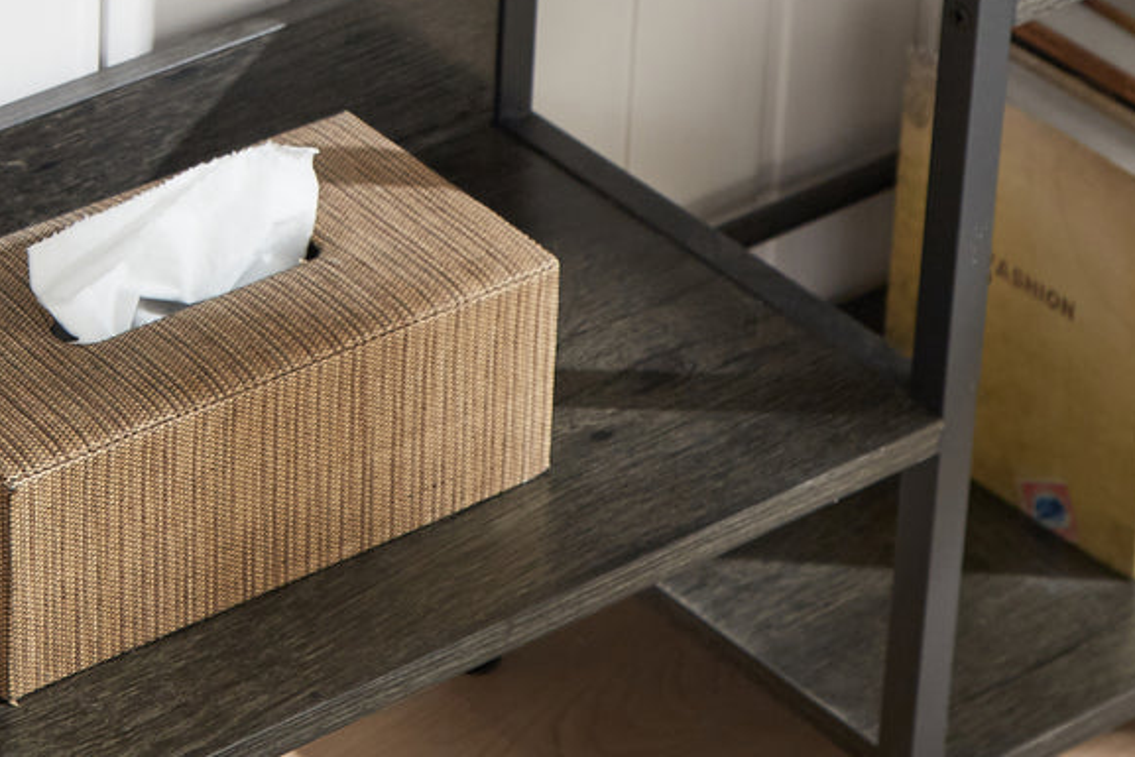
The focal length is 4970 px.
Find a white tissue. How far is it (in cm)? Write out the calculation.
Location: (179, 242)
Opposite edges: (40, 301), (317, 183)
Span in the image = √((317 − 40)² + (301 − 183)²) = 301 px
Real span ≈ 11.6 cm
Depth = focal length × real span ÷ span in the image = 4970 × 11.6 ÷ 301 = 191.5 cm
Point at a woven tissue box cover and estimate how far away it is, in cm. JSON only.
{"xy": [179, 421], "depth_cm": 181.7}
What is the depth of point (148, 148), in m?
2.057
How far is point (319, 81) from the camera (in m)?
2.107
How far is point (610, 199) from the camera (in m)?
2.134
